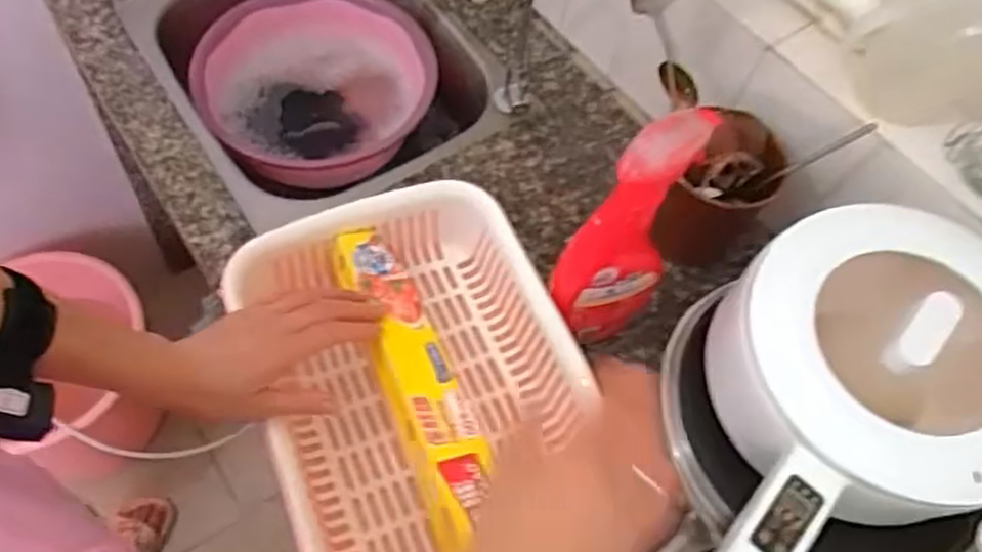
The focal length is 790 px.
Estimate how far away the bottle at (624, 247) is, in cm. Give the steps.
Edge pixels: (713, 109), (574, 335)
True size: about 21.3 cm
Size in the image = sqrt((713 - 574)^2 + (335 - 109)^2) = 265 px
Depth = focal length * true size / size in the image = 790 * 21.3 / 265 = 63.5 cm
